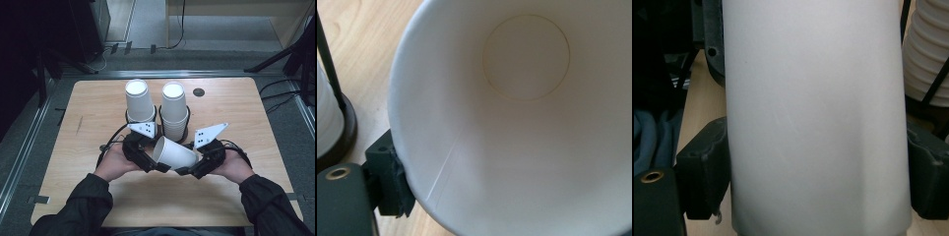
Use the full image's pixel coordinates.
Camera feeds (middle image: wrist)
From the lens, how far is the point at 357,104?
229mm

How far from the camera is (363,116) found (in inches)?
8.77

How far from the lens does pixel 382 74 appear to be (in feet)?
0.835

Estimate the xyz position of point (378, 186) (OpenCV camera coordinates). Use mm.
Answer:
(-28, 20, 64)

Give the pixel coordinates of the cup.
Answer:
[542, 112]

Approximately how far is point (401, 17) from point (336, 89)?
0.579 feet

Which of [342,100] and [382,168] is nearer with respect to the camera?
[382,168]

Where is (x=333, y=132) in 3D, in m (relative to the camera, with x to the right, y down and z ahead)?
(-0.114, 0.012, 0.184)

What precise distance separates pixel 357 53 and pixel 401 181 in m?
0.248

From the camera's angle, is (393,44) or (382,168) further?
(393,44)

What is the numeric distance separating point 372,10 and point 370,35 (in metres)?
0.053

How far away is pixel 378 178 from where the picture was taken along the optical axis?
0.064 metres

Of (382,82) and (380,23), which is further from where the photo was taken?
(380,23)

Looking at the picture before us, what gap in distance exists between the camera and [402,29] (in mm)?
303

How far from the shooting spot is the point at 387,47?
0.279 metres

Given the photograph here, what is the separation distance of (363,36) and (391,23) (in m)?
0.045

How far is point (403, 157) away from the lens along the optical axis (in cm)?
6.6

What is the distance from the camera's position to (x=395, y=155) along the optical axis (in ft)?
0.216
